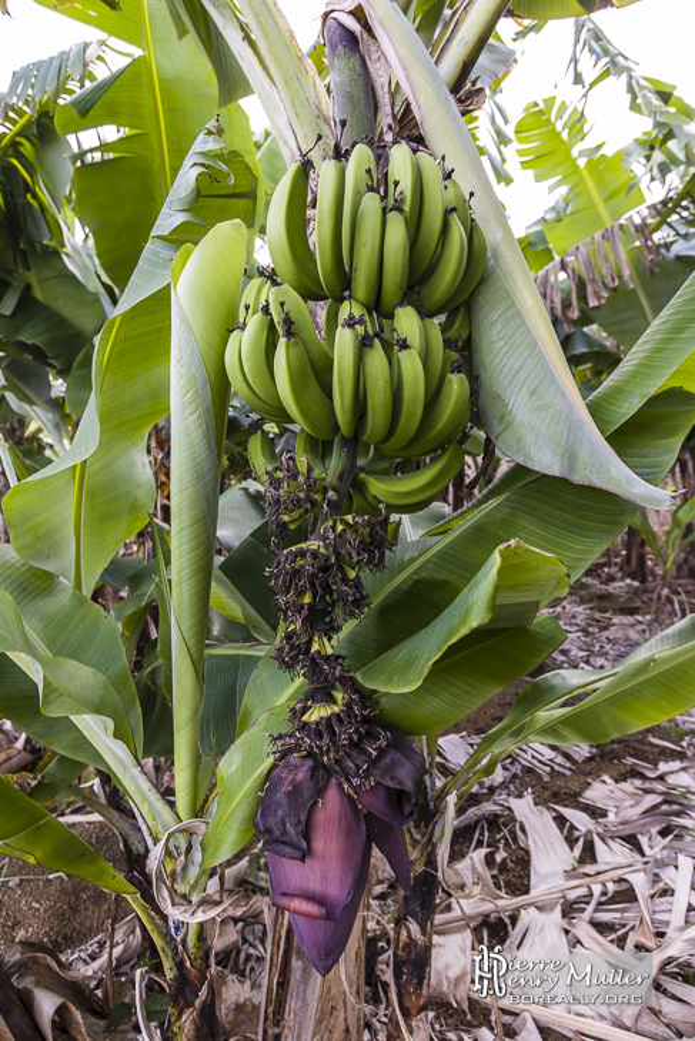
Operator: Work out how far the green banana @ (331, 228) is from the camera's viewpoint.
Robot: The camera is 857 mm from the green banana @ (331, 228).
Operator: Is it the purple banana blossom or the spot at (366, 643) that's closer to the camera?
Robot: The purple banana blossom is closest.
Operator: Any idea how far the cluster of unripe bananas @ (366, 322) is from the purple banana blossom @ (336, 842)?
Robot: Looks like 639 mm.
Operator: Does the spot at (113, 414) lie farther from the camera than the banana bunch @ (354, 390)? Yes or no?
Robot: yes
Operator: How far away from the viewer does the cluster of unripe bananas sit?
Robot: It's roughly 818 mm from the lens.
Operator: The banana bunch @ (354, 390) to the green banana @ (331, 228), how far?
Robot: Estimated: 226 mm.
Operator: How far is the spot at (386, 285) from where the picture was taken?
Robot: Its depth is about 865 mm.
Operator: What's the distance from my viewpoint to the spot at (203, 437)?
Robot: The depth is 865 mm.
